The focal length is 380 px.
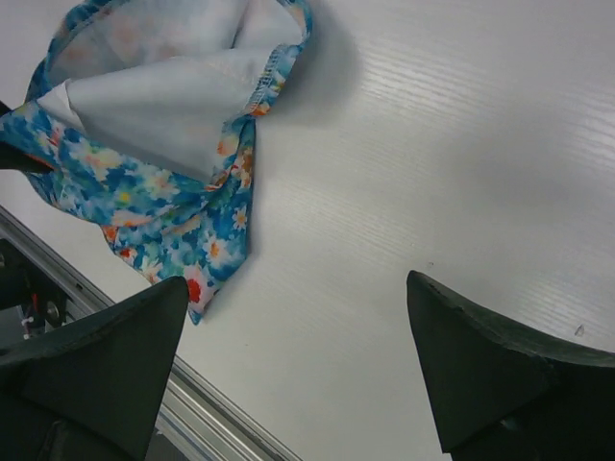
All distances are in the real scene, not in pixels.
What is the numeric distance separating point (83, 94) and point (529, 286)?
306 mm

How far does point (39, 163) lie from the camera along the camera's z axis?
29.4 cm

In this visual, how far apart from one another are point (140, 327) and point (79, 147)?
21.2 cm

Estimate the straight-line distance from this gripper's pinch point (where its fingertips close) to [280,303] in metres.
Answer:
0.195

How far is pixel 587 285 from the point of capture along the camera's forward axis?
0.211m

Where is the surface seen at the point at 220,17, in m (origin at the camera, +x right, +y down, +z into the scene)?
(-0.070, -0.171, 0.298)

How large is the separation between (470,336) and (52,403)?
0.295 ft

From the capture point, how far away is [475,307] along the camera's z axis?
0.103 metres

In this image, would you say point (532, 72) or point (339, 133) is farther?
point (339, 133)

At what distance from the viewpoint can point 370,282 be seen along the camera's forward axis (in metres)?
0.285

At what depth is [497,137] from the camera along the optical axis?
221 millimetres

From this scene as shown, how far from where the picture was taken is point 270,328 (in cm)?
35.0

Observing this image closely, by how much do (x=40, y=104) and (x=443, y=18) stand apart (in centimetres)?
26.1

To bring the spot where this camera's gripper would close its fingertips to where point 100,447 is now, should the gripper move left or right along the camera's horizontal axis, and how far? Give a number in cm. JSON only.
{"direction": "left", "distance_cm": 4.3}

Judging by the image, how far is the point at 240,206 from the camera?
0.325 meters

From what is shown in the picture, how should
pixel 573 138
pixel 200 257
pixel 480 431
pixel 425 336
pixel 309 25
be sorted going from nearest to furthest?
1. pixel 480 431
2. pixel 425 336
3. pixel 573 138
4. pixel 309 25
5. pixel 200 257

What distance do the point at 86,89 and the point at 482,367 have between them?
27.3 centimetres

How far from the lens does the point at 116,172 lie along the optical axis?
0.284 m

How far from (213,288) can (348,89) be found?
21.1 centimetres

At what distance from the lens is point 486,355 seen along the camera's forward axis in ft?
0.271

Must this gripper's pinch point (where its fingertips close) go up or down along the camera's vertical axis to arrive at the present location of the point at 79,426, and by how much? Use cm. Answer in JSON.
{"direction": "down", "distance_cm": 2.2}

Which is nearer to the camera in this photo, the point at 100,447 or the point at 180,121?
the point at 100,447

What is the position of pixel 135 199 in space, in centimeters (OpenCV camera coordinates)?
(-14.1, -2.7, 30.5)

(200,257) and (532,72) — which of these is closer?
(532,72)

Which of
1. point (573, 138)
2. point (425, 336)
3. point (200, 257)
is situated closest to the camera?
point (425, 336)

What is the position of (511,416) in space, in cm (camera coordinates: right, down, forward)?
(3.9, 3.5, 7.2)

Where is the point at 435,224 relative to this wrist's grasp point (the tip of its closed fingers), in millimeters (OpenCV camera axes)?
(88, -25, 101)
